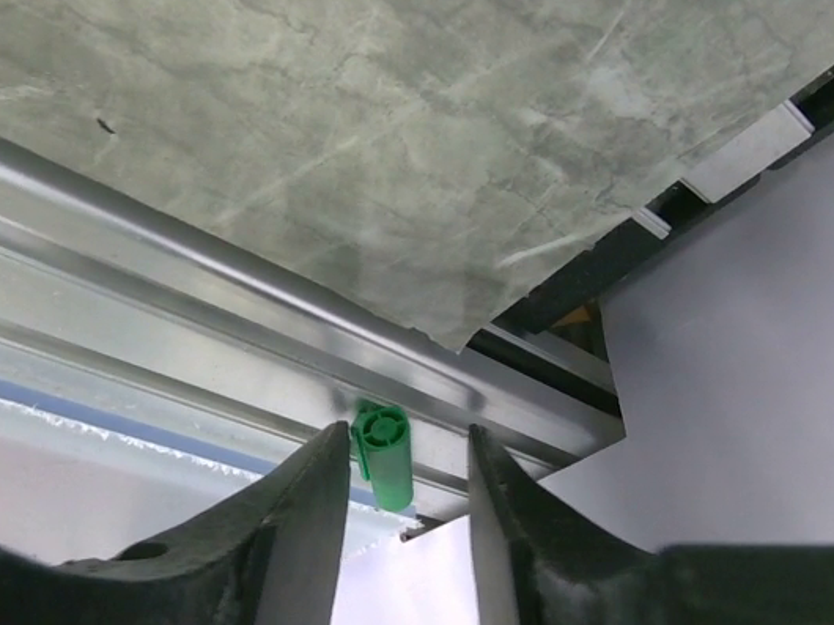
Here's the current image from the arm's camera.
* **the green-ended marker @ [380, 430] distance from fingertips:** 6 mm.
